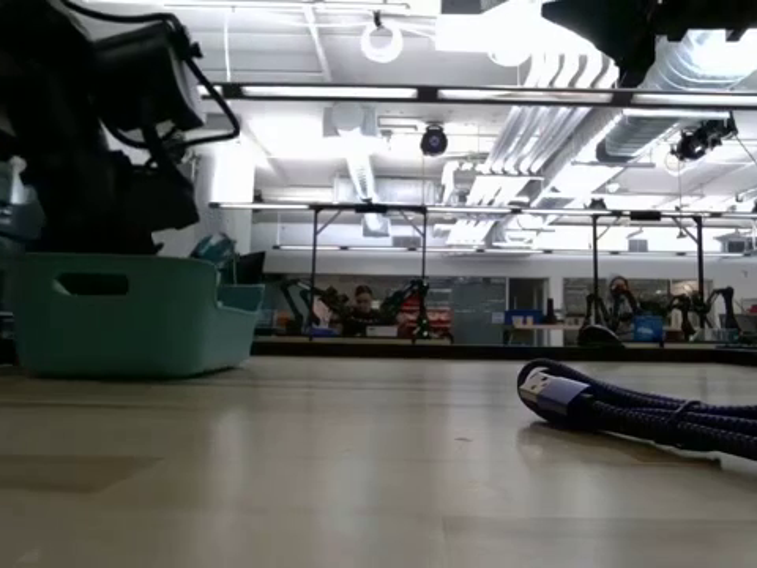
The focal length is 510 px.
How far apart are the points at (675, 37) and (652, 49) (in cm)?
3.7
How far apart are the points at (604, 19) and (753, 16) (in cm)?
10.0
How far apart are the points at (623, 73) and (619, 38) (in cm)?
3.8
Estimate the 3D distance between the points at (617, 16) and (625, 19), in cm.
0.7
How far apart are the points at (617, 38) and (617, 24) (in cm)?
1.2
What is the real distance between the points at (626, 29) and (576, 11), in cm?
4.2
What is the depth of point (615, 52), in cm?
41.6
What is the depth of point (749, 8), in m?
0.354
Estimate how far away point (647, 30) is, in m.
0.419
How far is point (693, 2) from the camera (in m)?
0.354
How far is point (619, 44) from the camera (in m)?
0.407
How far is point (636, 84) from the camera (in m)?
0.449
